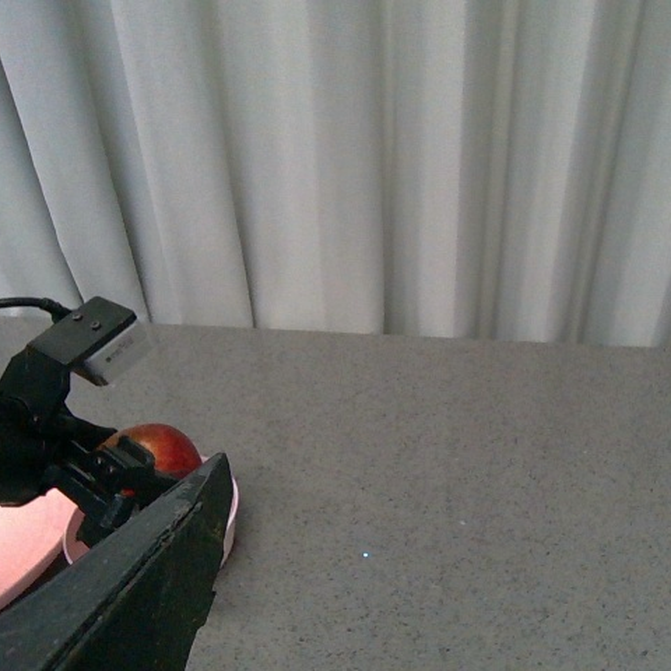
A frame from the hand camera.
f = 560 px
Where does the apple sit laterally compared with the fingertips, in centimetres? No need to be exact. Left 16 cm.
